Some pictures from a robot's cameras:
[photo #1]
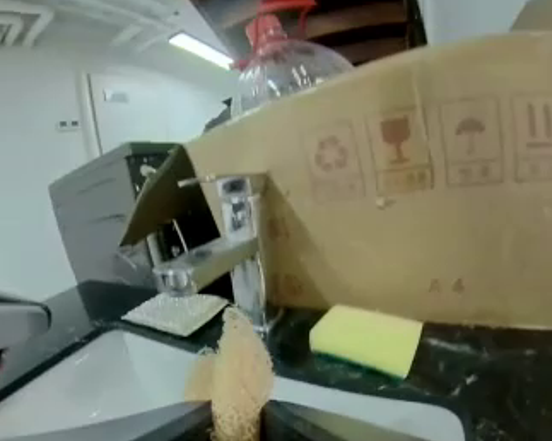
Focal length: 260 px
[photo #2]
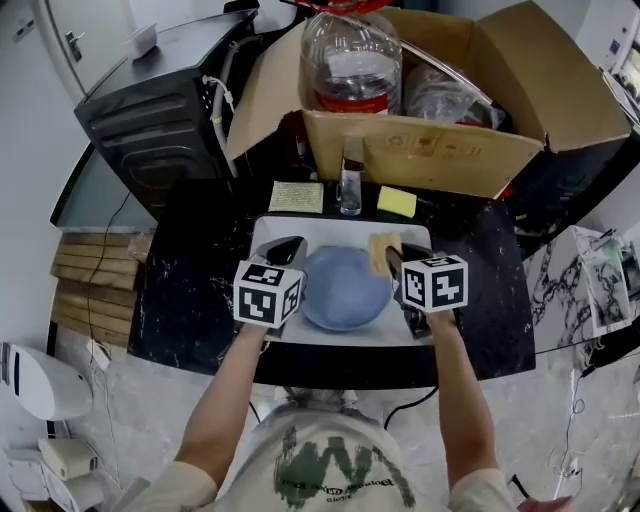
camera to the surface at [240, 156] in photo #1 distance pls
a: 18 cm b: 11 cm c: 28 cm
c: 28 cm

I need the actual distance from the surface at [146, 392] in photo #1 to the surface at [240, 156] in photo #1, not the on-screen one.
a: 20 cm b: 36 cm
b: 36 cm

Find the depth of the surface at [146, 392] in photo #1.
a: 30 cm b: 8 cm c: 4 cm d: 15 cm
a: 30 cm

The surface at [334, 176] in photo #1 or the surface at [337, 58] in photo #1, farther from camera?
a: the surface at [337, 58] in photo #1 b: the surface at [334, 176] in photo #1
a: the surface at [337, 58] in photo #1

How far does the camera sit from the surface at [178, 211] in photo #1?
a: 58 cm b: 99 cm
a: 58 cm

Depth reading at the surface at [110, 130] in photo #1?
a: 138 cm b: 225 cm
b: 225 cm

